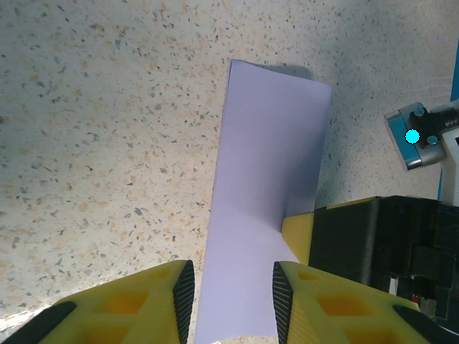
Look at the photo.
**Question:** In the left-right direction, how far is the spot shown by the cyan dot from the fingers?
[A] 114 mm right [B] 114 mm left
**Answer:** [A] 114 mm right

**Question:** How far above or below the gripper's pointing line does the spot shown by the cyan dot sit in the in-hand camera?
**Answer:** 12 mm up

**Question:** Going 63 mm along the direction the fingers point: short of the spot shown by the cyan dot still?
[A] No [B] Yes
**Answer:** [B] Yes

